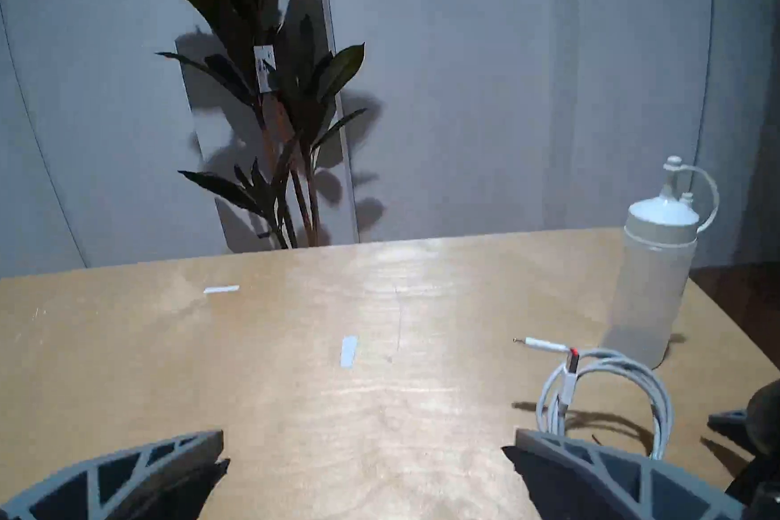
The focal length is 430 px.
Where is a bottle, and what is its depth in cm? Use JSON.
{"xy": [660, 233], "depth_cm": 27.1}
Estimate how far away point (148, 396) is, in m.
0.370
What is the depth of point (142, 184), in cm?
170.2
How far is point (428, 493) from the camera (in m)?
0.263
